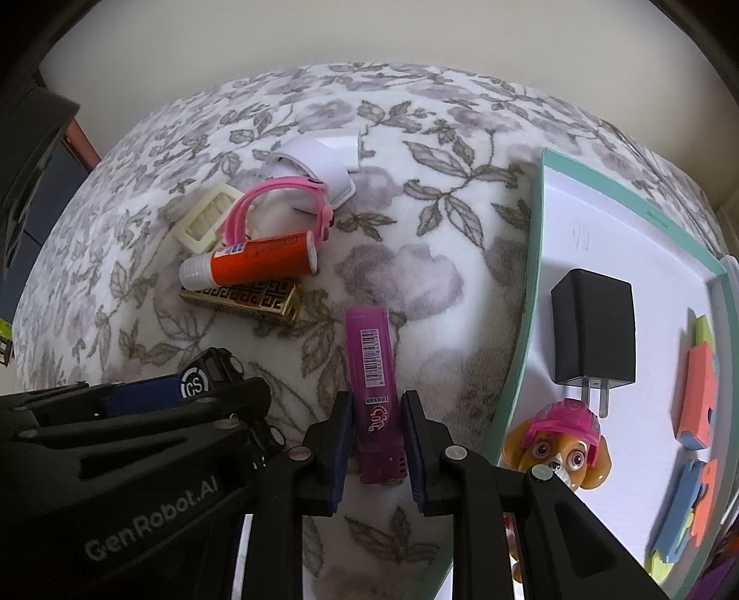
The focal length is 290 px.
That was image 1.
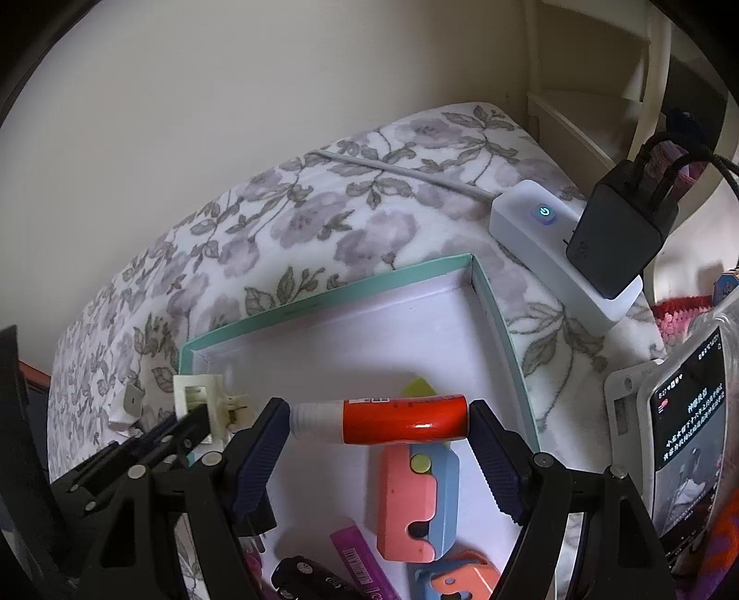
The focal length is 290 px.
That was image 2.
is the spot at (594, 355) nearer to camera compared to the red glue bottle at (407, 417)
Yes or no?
No.
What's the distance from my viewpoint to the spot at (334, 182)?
Around 25.8 cm.
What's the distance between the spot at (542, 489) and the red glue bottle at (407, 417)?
Around 5.9 cm.
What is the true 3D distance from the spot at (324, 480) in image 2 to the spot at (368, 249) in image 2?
Around 16.7 cm.
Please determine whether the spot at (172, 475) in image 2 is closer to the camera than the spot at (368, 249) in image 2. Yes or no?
Yes.
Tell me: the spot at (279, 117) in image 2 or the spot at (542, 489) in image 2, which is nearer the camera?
The spot at (542, 489) in image 2.
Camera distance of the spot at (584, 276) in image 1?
Around 10.3 cm.
